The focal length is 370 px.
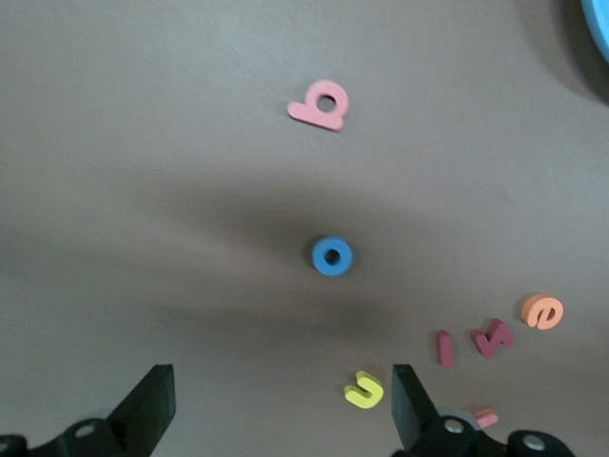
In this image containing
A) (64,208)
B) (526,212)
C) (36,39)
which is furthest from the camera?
(526,212)

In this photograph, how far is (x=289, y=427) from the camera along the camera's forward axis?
0.28 metres

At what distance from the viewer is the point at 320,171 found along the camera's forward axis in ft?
0.75

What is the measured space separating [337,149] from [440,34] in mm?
87

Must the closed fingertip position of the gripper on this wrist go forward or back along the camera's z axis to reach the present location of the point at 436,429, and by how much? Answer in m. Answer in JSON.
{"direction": "back", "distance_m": 0.061}

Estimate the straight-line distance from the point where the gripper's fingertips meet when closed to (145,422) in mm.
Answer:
61

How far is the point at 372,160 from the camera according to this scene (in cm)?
22.8

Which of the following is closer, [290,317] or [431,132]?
[431,132]

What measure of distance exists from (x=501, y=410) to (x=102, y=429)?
11.52 inches

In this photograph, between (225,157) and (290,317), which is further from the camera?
(290,317)

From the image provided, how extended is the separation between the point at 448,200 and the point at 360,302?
8.9 cm

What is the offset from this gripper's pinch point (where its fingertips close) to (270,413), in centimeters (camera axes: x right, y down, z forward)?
(-1.7, 7.3, 10.9)

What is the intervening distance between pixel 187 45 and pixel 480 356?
285mm

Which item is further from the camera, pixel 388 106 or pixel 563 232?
pixel 563 232

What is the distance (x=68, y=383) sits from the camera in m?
0.26

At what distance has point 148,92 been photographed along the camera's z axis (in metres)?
0.21

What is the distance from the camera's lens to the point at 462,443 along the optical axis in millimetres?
96

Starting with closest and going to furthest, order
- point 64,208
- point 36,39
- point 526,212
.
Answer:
point 36,39 < point 64,208 < point 526,212

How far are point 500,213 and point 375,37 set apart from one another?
0.14 meters

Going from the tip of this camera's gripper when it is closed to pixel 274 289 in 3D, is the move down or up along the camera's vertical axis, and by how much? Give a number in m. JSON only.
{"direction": "up", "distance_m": 0.024}

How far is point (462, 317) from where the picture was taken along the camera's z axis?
0.862ft

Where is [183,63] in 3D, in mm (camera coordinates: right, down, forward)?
(-70, -95, 206)

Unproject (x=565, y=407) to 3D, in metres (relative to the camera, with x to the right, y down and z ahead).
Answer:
(0.206, 0.140, 0.291)

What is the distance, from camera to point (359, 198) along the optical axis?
23.4 centimetres

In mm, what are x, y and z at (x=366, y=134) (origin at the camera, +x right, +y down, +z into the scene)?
(36, -59, 224)

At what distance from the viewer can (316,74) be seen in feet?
0.70

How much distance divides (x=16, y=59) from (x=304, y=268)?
0.20m
